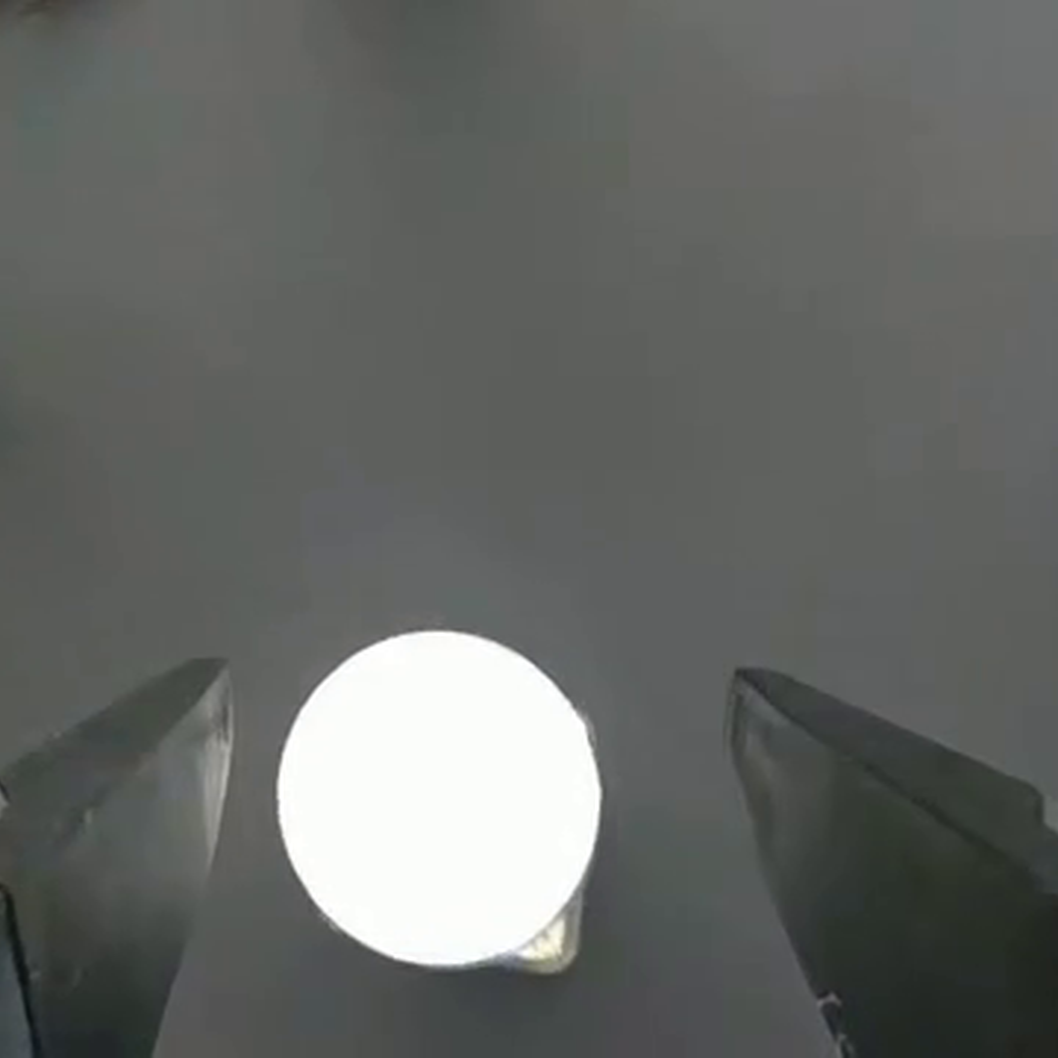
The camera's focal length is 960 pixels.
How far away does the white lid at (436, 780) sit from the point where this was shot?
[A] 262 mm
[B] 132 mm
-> [B] 132 mm
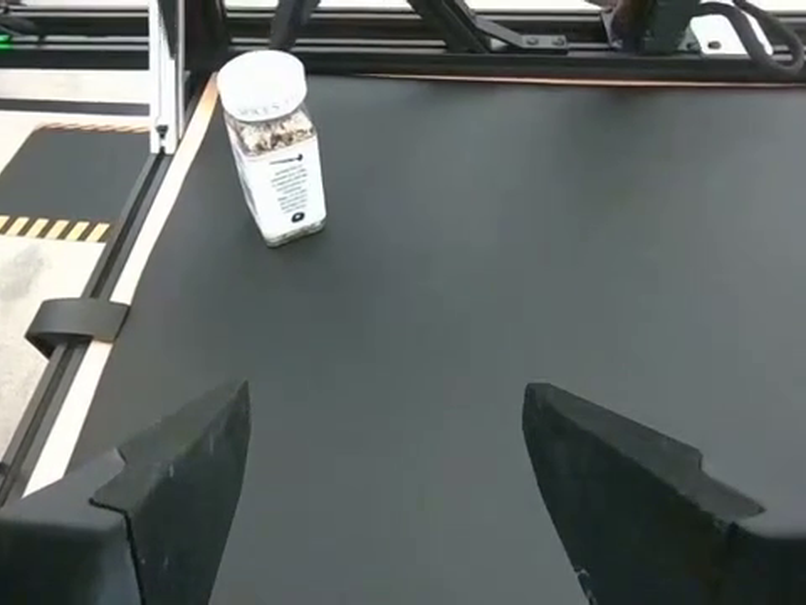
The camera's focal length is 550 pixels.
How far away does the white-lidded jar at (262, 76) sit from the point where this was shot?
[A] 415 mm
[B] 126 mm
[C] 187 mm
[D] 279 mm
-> [D] 279 mm
